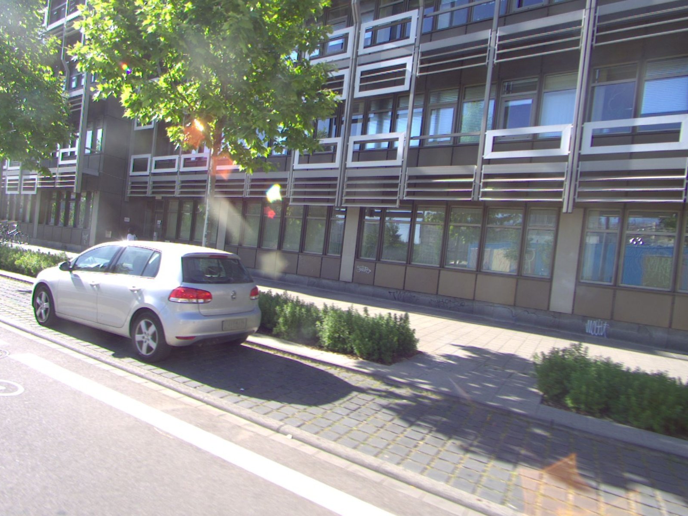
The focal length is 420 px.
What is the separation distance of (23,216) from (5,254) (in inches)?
762

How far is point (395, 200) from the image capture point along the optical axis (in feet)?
48.0

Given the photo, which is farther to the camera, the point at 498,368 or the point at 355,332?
the point at 498,368

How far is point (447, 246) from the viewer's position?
14890mm

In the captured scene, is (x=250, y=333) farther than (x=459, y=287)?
No

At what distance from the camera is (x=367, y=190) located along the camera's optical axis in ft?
50.5

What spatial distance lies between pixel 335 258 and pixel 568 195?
844 cm

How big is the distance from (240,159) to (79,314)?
14.8 ft

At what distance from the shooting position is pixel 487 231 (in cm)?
1428

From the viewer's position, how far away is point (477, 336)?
1019 centimetres

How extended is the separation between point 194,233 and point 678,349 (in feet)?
66.1

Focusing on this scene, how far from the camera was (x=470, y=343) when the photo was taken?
903 centimetres

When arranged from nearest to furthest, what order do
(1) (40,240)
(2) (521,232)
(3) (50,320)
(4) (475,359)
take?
(3) (50,320) < (4) (475,359) < (2) (521,232) < (1) (40,240)

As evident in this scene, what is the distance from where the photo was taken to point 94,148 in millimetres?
23659

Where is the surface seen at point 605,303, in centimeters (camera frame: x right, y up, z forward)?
(727, -124, 1220)

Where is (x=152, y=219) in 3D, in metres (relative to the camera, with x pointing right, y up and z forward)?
(-11.18, 2.17, 24.20)

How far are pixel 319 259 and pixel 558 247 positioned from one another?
8.72 metres

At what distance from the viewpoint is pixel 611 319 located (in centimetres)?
1210

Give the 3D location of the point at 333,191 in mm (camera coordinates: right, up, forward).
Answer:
(-423, 2383, 15975)

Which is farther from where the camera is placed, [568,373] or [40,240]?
[40,240]

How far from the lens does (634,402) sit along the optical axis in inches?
198

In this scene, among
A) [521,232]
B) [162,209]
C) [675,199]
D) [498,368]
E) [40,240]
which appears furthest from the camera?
[40,240]

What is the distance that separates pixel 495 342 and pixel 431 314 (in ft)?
12.3
